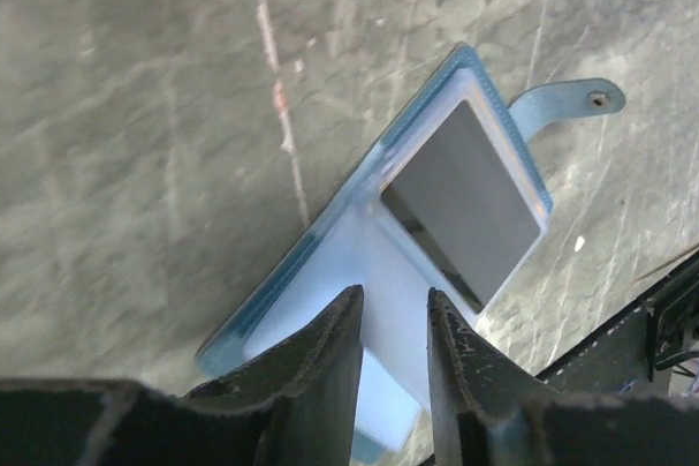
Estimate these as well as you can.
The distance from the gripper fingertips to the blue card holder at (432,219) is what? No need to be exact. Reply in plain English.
Something like 58 millimetres.

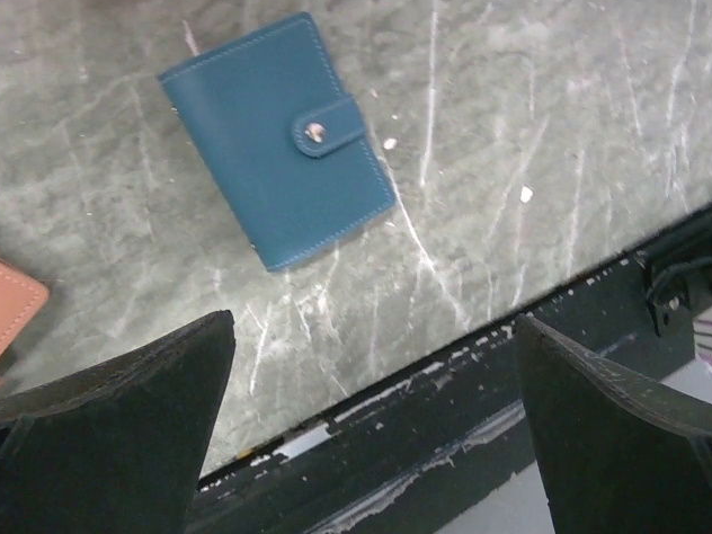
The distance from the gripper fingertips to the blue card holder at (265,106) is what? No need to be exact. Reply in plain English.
Something like 131 millimetres.

